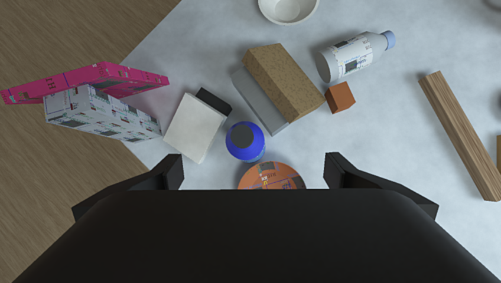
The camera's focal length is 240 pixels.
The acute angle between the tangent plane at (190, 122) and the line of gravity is 71°.
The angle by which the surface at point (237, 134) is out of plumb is 90°.
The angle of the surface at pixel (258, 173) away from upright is 39°.
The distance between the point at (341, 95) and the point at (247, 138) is 189 mm.
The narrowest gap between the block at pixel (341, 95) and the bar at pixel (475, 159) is 130 mm.
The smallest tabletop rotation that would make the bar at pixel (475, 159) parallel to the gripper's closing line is 69°.
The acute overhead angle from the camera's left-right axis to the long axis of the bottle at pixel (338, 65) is 23°.
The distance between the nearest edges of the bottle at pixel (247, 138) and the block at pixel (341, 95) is 130 mm.
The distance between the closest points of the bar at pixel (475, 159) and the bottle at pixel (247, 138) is 291 mm.
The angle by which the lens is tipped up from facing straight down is 9°.
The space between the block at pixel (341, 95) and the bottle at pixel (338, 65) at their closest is 10 mm.
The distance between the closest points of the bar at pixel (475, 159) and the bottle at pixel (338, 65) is 72 mm.
